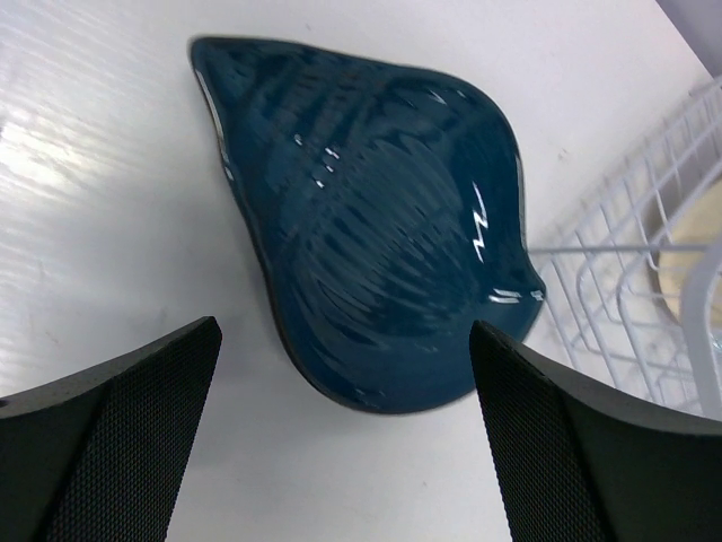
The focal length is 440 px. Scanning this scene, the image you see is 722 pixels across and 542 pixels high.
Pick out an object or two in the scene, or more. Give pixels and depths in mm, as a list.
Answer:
- blue leaf dish [372,226]: 211 mm
- counter [103,169]: 164 mm

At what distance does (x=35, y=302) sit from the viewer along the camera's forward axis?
0.522 ft

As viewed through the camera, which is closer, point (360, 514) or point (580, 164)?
point (360, 514)

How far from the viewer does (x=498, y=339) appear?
0.121 m

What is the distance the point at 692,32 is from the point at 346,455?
41.4cm

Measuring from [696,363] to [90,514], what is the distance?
0.228 meters

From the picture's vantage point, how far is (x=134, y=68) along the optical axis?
0.164 metres

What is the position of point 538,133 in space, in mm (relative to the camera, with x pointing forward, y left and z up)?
(277, -113, 88)

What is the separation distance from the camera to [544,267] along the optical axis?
0.970 feet

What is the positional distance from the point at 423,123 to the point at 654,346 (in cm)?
31.4

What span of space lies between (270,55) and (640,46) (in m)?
0.300

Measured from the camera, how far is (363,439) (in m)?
0.241

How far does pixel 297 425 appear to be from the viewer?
22.0cm

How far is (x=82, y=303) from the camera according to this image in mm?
167

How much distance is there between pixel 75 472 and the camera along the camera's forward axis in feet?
0.248

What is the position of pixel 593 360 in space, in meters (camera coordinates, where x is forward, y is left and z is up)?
(0.339, -0.181, -0.067)

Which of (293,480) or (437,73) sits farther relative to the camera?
(293,480)

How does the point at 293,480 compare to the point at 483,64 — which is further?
the point at 483,64
